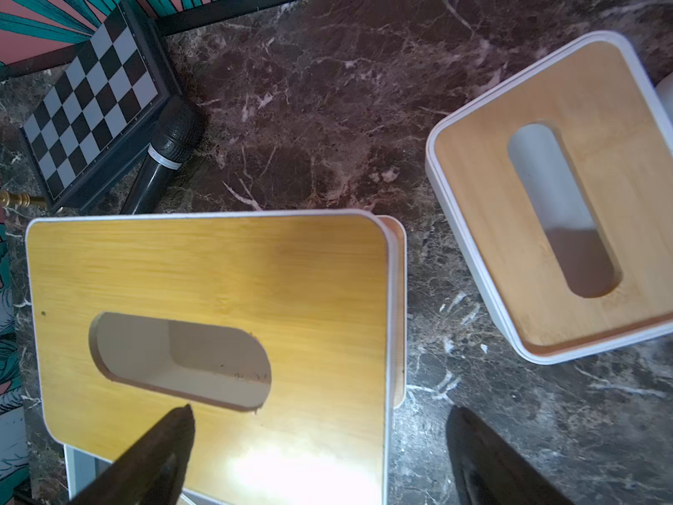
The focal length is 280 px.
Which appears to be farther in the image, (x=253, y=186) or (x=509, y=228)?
(x=253, y=186)

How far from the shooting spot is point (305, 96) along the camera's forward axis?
29.8cm

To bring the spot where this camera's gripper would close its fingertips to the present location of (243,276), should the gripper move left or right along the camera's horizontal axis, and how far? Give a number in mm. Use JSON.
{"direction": "left", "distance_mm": 33}

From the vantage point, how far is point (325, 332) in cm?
10.7

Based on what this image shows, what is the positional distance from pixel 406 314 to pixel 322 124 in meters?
0.199

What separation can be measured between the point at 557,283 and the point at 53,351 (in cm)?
32.4

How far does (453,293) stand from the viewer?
276mm

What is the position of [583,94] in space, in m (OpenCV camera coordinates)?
(0.154, -0.092, 0.191)

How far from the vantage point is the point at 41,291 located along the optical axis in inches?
5.95

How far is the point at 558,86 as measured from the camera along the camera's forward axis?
19.4 cm

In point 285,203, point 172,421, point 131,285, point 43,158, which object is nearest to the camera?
point 172,421

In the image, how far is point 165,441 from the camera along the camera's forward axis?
7.3 cm

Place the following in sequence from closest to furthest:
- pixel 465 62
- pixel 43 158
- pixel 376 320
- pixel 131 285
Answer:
pixel 376 320 < pixel 131 285 < pixel 465 62 < pixel 43 158

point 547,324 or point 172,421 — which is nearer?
point 172,421

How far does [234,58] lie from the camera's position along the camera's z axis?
0.316 metres

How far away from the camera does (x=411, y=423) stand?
0.967ft

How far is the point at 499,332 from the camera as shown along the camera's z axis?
0.880 feet

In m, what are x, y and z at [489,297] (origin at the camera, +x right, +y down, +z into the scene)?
(0.114, 0.032, 0.221)

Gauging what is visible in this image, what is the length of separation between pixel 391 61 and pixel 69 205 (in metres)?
0.447

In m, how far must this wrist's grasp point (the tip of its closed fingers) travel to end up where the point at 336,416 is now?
0.016

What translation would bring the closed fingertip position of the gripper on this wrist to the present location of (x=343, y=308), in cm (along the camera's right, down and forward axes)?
(0.8, -3.4, 1.0)

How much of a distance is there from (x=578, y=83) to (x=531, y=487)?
0.223 m

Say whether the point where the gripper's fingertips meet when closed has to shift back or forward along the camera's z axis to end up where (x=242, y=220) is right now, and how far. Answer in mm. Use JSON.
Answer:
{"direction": "forward", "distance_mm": 20}

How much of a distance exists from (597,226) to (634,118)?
6.2 centimetres

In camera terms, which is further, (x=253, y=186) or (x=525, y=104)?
(x=253, y=186)

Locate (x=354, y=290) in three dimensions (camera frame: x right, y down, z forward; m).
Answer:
(0.006, 0.013, 0.102)

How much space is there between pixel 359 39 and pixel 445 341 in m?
0.285
